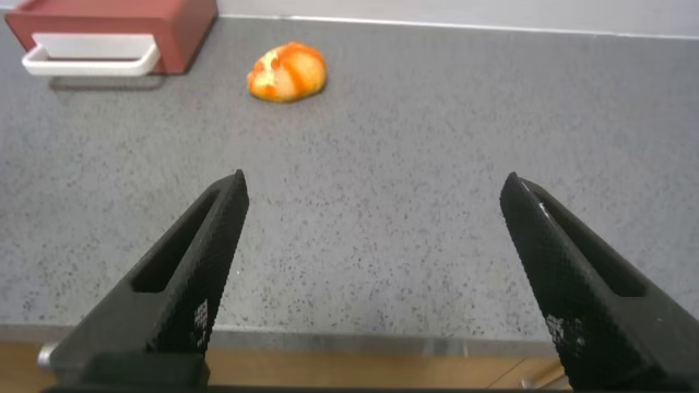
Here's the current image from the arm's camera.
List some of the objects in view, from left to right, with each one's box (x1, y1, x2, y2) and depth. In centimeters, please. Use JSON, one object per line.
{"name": "wooden cabinet", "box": [0, 343, 567, 393], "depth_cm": 30.2}
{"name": "red box with white handle", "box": [5, 0, 217, 76], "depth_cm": 44.4}
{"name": "orange bread roll", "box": [247, 41, 327, 102], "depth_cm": 44.2}

